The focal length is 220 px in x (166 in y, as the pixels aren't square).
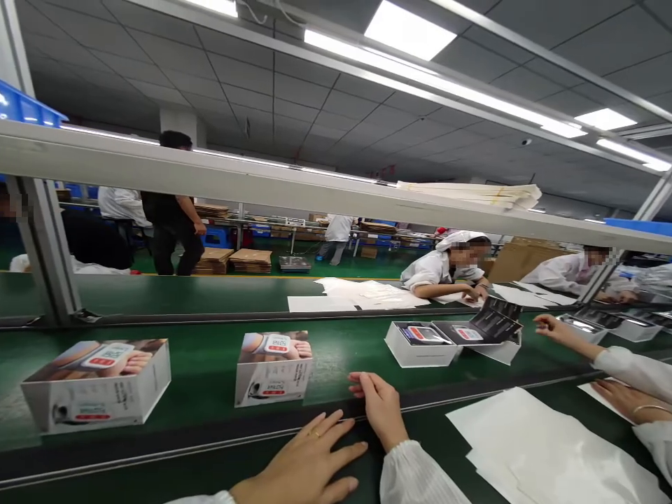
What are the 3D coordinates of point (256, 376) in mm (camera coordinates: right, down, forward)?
(-131, 274, 368)

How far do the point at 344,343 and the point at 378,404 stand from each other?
266 mm

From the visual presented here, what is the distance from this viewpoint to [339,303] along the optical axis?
823 mm

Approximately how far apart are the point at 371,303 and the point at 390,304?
79mm

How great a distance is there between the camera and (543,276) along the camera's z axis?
5.229ft

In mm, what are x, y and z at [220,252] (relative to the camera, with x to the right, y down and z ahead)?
(-1460, 12, 2842)

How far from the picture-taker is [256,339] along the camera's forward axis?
0.414m

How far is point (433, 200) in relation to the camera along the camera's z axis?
29.4 cm

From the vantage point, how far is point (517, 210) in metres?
0.348

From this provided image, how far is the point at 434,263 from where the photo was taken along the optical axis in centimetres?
114.6

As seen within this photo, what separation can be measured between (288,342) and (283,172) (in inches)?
15.02

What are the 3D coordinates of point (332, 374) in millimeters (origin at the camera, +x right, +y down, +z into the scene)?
(-7, 365, 491)

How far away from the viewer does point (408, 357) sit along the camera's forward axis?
52.6 centimetres

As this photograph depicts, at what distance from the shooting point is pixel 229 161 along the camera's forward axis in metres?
0.231

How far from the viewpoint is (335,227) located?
3519mm
